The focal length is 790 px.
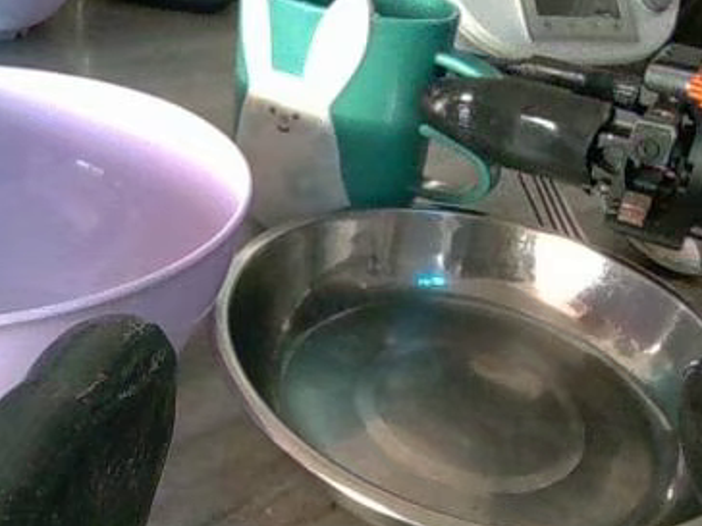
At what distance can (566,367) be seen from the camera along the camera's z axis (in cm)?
24.7

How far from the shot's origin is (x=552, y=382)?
0.789 feet

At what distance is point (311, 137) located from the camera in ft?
0.89

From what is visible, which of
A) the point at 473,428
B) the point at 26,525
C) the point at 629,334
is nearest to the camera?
the point at 26,525

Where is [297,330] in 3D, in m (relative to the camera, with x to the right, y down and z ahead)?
(-0.016, 0.021, 0.238)

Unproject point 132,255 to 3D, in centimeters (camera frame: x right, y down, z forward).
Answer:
(-6.0, -0.2, 21.6)

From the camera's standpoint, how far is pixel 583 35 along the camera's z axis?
567 mm

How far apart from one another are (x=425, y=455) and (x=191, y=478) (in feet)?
0.20

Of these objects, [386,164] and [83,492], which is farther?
[386,164]

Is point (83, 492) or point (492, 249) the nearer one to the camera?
point (83, 492)

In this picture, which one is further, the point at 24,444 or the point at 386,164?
the point at 386,164

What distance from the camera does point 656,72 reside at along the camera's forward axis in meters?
0.24

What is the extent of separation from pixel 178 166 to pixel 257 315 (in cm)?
4.8

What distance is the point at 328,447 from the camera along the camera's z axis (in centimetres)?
19.9

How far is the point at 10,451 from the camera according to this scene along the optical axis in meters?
0.07

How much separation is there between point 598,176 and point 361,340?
9.0cm

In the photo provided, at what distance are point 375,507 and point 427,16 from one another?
0.656ft

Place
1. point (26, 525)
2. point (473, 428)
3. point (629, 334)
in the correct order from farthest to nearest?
1. point (629, 334)
2. point (473, 428)
3. point (26, 525)

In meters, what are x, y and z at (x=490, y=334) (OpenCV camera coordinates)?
(0.045, 0.023, 0.252)

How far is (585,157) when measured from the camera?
0.789ft

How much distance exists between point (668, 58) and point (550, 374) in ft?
0.34

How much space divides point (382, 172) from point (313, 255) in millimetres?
52

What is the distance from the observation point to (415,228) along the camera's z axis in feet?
0.86
